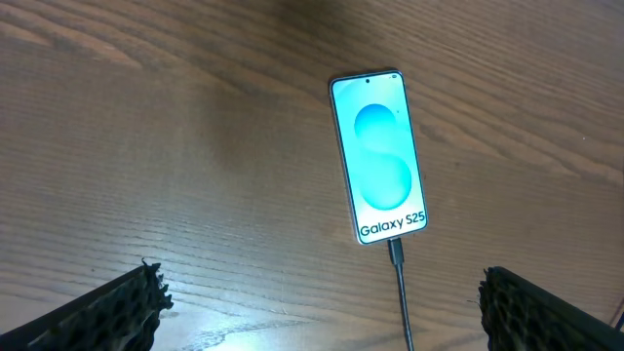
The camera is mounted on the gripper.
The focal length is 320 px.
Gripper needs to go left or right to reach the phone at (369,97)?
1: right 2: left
1: right
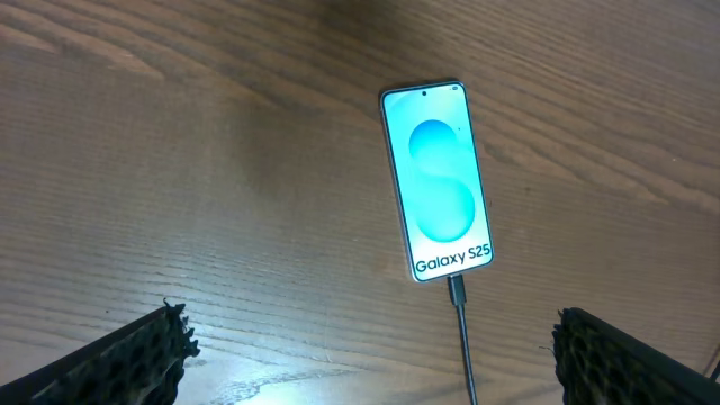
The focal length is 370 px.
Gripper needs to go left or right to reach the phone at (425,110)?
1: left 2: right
2: right
